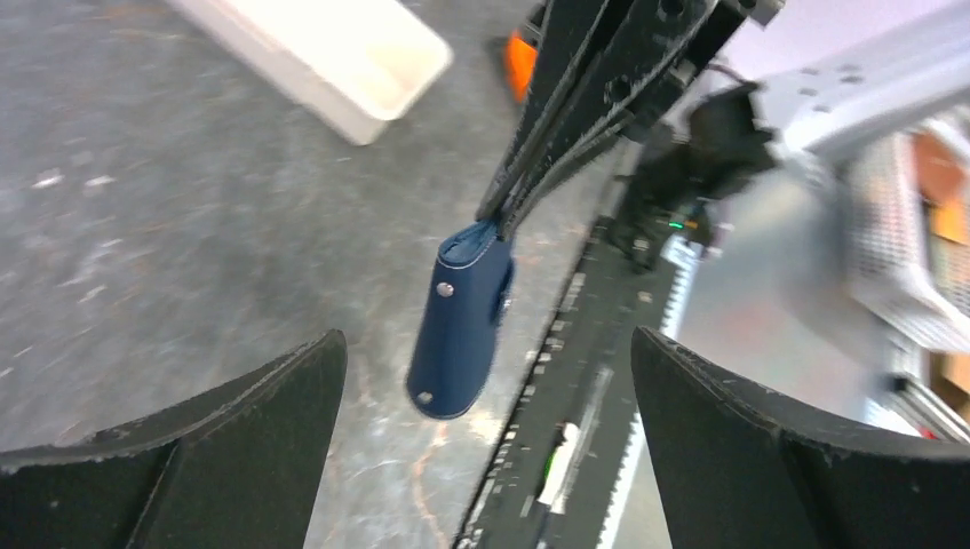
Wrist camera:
| required lateral move for the wallet at pixel 461,326 | Left. |
| the wallet at pixel 461,326 offset from the gripper tips along pointing direction | 4.2 cm. |
